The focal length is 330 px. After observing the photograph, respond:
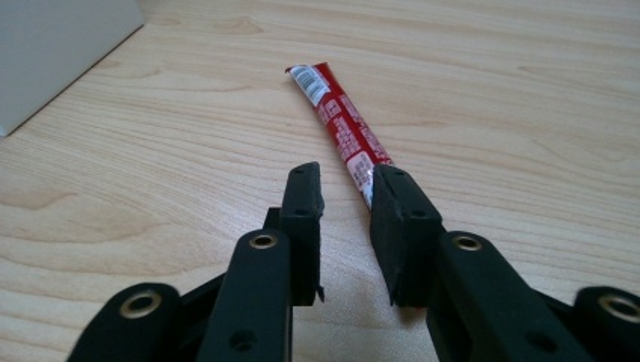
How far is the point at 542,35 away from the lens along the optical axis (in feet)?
0.732

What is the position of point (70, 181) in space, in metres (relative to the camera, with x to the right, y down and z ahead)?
(-0.124, 0.000, 0.162)

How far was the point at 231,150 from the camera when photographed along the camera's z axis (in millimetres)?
170

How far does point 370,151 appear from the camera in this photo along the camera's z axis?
144 millimetres

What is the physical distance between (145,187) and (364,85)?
133mm

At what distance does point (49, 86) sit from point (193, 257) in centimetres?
15.3

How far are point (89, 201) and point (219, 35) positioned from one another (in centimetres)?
14.7

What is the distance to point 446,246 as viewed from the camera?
0.231ft

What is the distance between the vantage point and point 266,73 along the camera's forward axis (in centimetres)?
20.8

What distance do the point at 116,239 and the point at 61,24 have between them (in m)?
0.145

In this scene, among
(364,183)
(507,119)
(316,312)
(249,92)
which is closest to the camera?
(316,312)

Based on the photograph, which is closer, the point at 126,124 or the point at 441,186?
the point at 441,186

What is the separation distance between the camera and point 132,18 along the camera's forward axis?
0.238 meters

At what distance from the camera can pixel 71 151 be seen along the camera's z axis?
6.84 inches

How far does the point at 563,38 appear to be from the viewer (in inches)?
8.69

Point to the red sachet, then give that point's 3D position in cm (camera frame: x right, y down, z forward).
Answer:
(337, 119), at (0.9, -3.0, 16.3)

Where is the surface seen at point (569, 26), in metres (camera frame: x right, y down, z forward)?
(0.176, -0.109, 0.229)

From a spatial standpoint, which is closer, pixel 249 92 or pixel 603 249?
pixel 603 249
